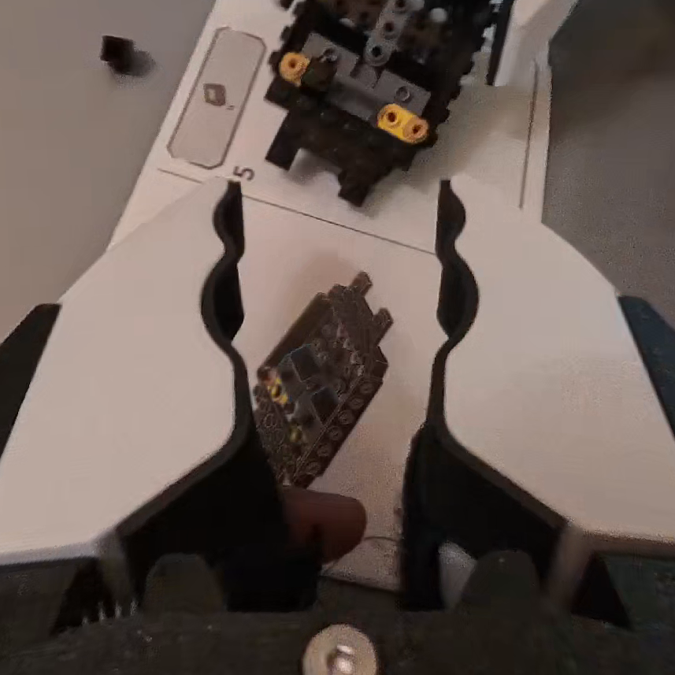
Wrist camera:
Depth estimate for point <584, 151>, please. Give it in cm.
The distance from the camera to point <584, 151> is 23 cm.

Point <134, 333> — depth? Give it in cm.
The range from the camera to point <134, 333> is 9 cm.

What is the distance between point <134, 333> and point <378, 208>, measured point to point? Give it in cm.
The real-world distance between point <134, 333> and point <378, 208> is approximately 13 cm.

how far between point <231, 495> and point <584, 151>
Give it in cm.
Straight-line distance, point <231, 495> to point <584, 151>: 20 cm.

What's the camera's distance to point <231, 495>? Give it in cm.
The distance from the camera to point <231, 495> comes out to 8 cm.

